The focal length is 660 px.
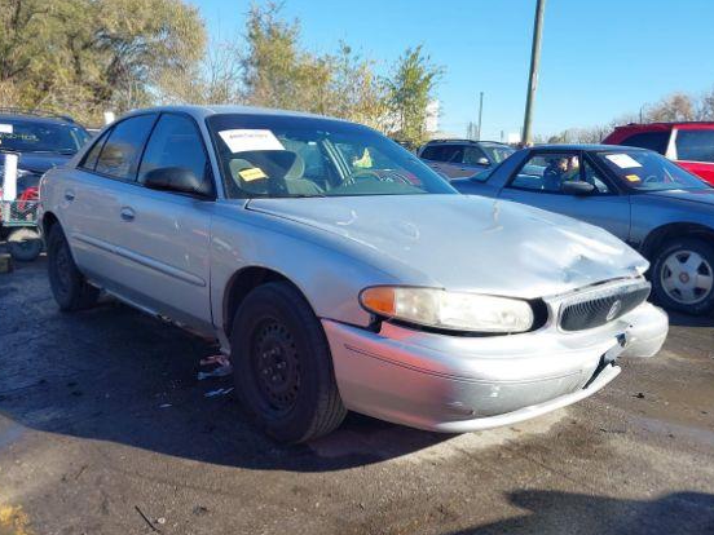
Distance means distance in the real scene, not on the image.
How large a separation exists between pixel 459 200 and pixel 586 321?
1.23m

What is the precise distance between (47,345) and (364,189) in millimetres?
2366

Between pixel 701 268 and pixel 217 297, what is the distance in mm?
3996

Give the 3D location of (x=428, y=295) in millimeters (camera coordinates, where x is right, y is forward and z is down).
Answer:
(268, 2457, 103)

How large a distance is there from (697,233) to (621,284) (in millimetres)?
2902

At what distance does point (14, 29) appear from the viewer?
80.5ft

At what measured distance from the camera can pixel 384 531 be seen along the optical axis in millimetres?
2383

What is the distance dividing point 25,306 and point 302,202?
3.21 meters

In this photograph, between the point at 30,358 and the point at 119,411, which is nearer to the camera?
the point at 119,411

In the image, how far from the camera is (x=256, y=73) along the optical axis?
25.9 m

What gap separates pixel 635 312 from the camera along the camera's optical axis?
10.4 ft

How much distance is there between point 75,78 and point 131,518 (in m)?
28.1

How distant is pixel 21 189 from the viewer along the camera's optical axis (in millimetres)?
7336

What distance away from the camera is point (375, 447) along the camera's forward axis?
9.94 ft

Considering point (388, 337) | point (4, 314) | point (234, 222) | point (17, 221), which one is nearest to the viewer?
point (388, 337)

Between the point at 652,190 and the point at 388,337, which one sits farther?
the point at 652,190

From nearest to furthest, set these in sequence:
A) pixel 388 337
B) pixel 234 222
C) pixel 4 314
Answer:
1. pixel 388 337
2. pixel 234 222
3. pixel 4 314

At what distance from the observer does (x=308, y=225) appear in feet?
9.57

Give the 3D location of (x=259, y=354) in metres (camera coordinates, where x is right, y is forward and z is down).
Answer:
(-0.45, 3.06, 0.40)

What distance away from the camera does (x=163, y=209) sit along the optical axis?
366cm

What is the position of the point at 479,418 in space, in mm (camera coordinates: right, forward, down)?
(468, 2520, 576)

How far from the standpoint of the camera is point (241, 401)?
3.23m
